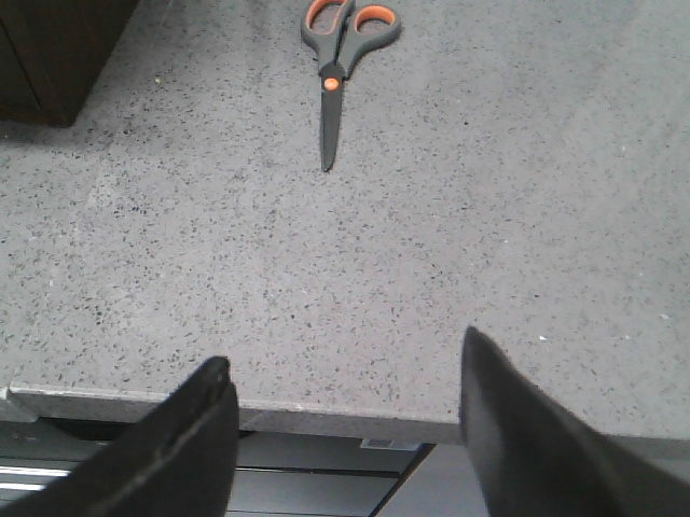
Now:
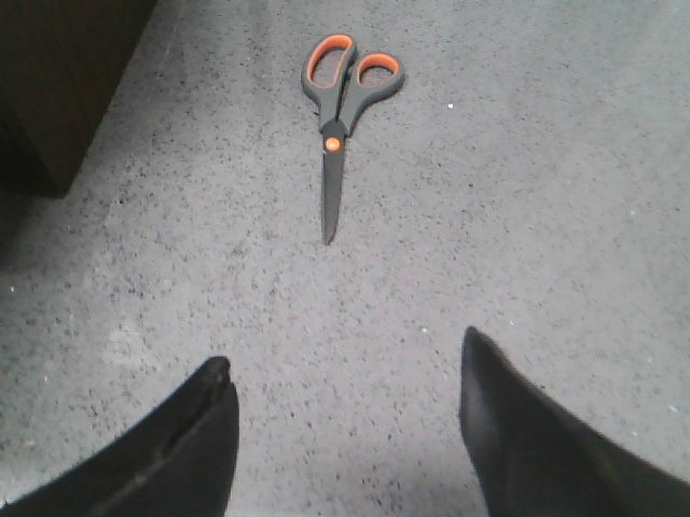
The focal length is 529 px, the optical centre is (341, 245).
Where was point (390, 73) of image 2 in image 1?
[387, 24]
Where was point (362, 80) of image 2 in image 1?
[360, 30]
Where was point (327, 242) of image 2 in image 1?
[326, 170]
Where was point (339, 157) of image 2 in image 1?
[337, 96]
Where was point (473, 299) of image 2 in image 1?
[469, 221]
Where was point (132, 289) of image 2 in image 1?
[135, 207]
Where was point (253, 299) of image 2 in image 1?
[254, 218]
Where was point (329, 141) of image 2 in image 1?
[328, 81]
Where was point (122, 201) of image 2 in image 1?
[126, 132]
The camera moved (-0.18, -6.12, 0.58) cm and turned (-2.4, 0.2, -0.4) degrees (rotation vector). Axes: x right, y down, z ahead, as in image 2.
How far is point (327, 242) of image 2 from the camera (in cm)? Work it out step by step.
In image 1: (326, 170)
Lens distortion: small
Corrected for the turn = (326, 170) rotated by (2.4, -0.2, 0.4) degrees = (325, 147)
Shift in y = 147 - 242 = -95 px
Pixels from centre = 147 - 245 = -98 px
Depth = (focal length * move down - pixels from centre * move ahead) / shift = (529 * (-6.12) - (-98) * 0.58) / (-95) = (-3237.48 - (-56.84)) / (-95) = -3180.64 / (-95) = 33.5 cm
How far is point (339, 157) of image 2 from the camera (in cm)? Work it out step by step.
In image 1: (337, 96)
Lens distortion: small
Corrected for the turn = (337, 96) rotated by (2.4, -0.2, 0.4) degrees = (336, 72)
Shift in y = 72 - 157 = -85 px
Pixels from centre = 72 - 245 = -173 px
Depth = (focal length * move down - pixels from centre * move ahead) / shift = (529 * (-6.12) - (-173) * 0.58) / (-85) = (-3237.48 - (-100.34)) / (-85) = -3137.14 / (-85) = 36.9 cm
